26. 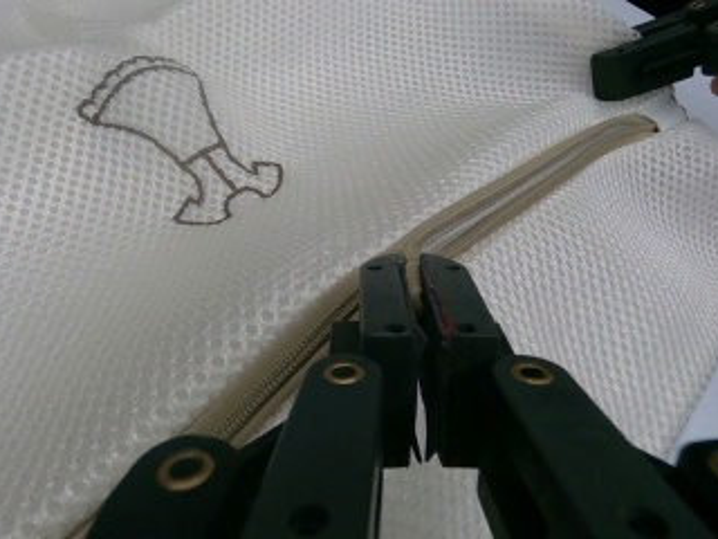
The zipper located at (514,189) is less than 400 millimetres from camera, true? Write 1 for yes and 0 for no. 1
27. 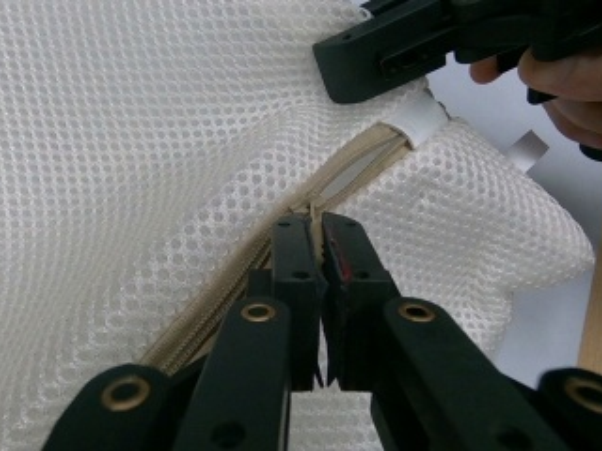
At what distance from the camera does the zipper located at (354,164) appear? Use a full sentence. From where the picture was taken, the zipper located at (354,164) is about 149 millimetres away.
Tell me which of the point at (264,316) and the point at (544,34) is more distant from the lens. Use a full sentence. From the camera's viewpoint, the farther of the point at (264,316) and the point at (544,34) is the point at (544,34).
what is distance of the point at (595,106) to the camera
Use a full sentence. The point at (595,106) sits 160 millimetres from the camera.
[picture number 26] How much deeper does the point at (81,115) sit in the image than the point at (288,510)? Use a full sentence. From the camera, the point at (81,115) is more distant than the point at (288,510) by 132 millimetres.
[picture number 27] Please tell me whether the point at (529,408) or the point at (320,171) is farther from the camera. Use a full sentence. Checking the point at (529,408) against the point at (320,171), the farther from the camera turns out to be the point at (320,171).
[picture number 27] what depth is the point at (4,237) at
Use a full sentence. In camera coordinates, the point at (4,237) has a depth of 138 millimetres.
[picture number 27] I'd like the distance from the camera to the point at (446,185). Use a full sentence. The point at (446,185) sits 152 millimetres from the camera.
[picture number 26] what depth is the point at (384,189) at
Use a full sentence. The camera sees the point at (384,189) at a depth of 181 millimetres.
